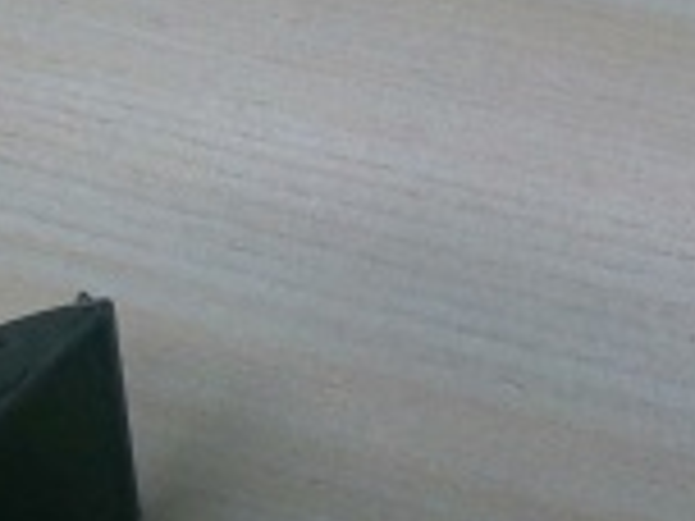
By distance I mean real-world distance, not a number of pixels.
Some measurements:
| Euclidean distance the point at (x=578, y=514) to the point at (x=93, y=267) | 6 cm |
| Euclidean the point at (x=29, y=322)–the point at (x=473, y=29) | 7 cm |
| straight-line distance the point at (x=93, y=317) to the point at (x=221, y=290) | 3 cm |
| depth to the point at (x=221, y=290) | 11 cm |
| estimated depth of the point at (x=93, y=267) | 12 cm |
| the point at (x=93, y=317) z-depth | 8 cm |
